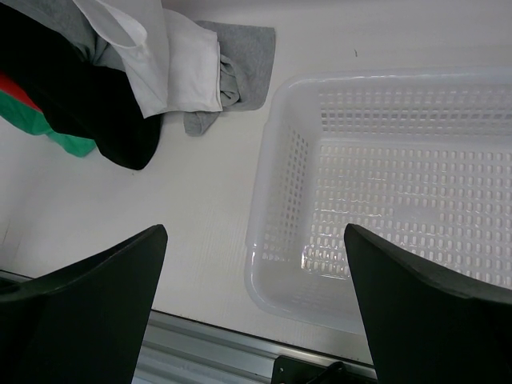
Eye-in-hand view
Question: Please identify whether the white garment @ 142,24 or the black garment @ 86,100 is farther from the gripper's fingertips.
Answer: black garment

Question: Quick question: the grey garment @ 248,47 or the white basket @ 401,154, which is farther from the gripper's fingertips?
Answer: grey garment

